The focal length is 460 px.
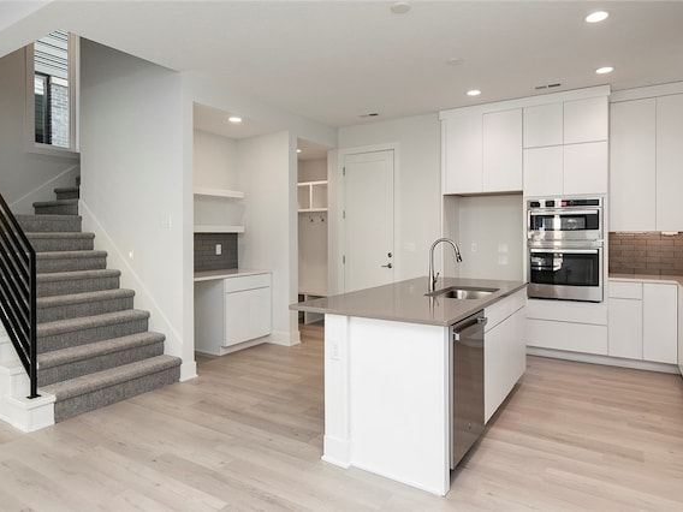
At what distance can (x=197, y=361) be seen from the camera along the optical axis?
4.73 m

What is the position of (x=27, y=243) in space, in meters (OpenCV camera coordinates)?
(-2.12, -0.09, 3.16)

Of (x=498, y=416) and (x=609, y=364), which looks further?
(x=609, y=364)

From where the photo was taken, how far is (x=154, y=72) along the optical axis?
4.18m

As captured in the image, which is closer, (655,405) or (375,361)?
(375,361)

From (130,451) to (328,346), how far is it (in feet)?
4.39

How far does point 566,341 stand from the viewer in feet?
14.9

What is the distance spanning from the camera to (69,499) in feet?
7.36

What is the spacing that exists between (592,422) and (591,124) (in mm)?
2813

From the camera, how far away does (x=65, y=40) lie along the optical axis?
20.0ft

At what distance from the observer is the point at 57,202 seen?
17.0ft

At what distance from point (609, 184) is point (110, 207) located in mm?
4908

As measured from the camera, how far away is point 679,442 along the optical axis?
9.12 ft

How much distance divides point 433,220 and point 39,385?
4.03 m

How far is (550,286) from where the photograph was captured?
4603 mm

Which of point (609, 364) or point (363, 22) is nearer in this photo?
point (363, 22)

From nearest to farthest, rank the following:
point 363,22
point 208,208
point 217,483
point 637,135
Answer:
point 217,483, point 363,22, point 637,135, point 208,208

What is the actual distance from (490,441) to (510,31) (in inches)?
107

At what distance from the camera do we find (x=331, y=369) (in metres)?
2.58

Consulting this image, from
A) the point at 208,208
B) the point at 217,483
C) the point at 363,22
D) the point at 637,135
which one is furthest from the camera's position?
the point at 208,208

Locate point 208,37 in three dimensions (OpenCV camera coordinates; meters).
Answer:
(-0.94, -1.55, 3.31)

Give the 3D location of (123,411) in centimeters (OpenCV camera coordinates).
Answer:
(-157, 112, 335)

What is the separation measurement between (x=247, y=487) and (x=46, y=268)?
312 cm
